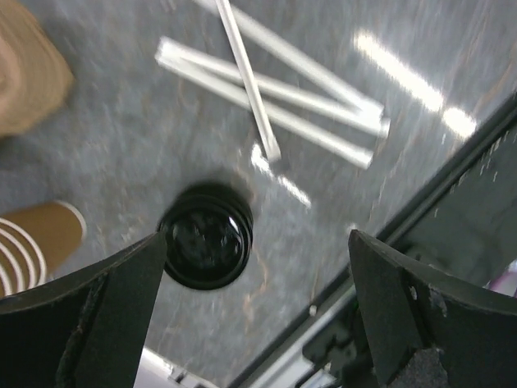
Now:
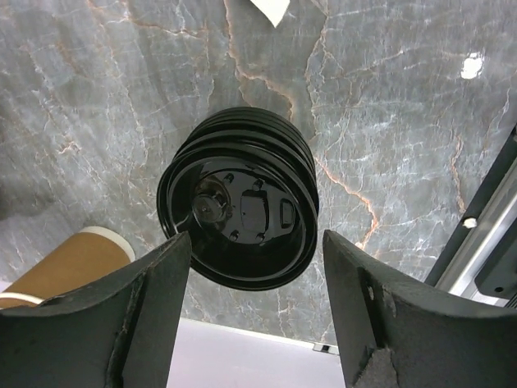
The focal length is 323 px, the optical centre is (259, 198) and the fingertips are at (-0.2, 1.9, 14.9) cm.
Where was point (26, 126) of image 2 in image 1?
[78, 118]
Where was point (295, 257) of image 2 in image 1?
[219, 278]
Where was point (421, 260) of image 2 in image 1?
[278, 322]
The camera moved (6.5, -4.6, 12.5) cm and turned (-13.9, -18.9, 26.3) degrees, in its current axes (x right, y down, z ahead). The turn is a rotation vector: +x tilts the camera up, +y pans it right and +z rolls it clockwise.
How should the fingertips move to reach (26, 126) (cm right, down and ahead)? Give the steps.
Same point in image 1: (78, 118)
Lens distortion: small
Without the rotation = (78, 118) rotated by (13.9, 18.9, -26.3) degrees = (159, 110)
Parallax in x = 159 - 26 = 133 px
Pixels from centre = 159 - 259 = -100 px
Depth = (focal length * move right - pixels from centre * move ahead) / parallax = (323 * 6.5 - (-100) * 12.5) / 133 = (2099.5 - (-1250)) / 133 = 3349.5 / 133 = 25.2 cm
Right of the camera ≈ -18.5 cm
Down from the camera ≈ -5.7 cm
Offset = (right, down, depth) - fingertips = (-18.5, -5.7, 25.2) - (-0.2, 1.9, 14.9) = (-18.3, -7.6, 10.3) cm
Between the fingers? no
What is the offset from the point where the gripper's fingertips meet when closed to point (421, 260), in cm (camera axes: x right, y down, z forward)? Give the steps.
Same point in image 1: (278, 322)
Lens distortion: small
Without the rotation = (278, 322) rotated by (13.9, 18.9, -26.3) degrees = (423, 201)
Parallax in y = 201 - 260 = -59 px
Pixels from centre = 201 - 198 = 3 px
Depth = (focal length * move down - pixels from centre * move ahead) / parallax = (323 * (-4.6) - 3 * 12.5) / (-59) = (-1485.8 - 37.5) / (-59) = -1523.3 / (-59) = 25.8 cm
Right of the camera ≈ 13.0 cm
Down from the camera ≈ 5.1 cm
Offset = (right, down, depth) - fingertips = (13.0, 5.1, 25.8) - (-0.2, 1.9, 14.9) = (13.2, 3.2, 10.9) cm
Between the fingers? no
